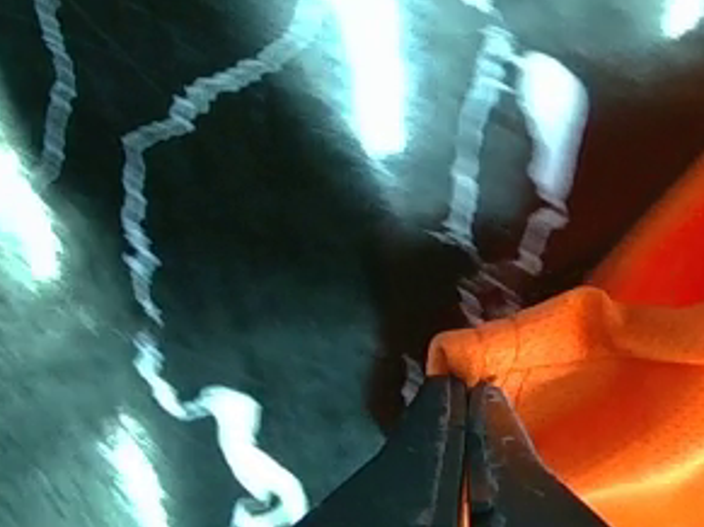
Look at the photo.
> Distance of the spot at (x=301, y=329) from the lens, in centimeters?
It's about 15.4 cm away.
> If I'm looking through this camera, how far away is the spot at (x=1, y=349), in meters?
0.141 m, roughly.
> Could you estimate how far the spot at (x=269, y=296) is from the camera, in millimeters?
Somewhere near 148 mm.
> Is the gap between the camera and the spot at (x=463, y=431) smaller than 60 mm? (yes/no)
No.
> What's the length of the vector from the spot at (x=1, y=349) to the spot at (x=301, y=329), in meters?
Best guess: 0.043 m.
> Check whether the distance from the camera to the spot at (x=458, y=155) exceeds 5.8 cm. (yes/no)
Yes.
